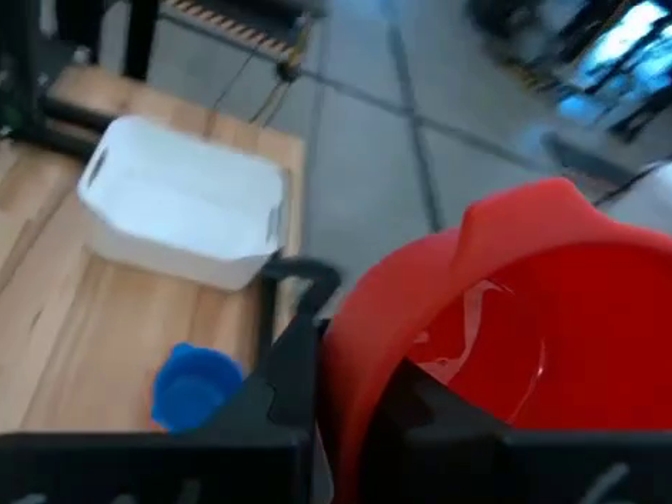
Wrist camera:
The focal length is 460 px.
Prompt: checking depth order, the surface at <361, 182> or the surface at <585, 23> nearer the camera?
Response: The surface at <361, 182>.

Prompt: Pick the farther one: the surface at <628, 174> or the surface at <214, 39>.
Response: The surface at <628, 174>.

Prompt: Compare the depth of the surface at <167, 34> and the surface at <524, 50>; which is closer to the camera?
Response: The surface at <167, 34>.

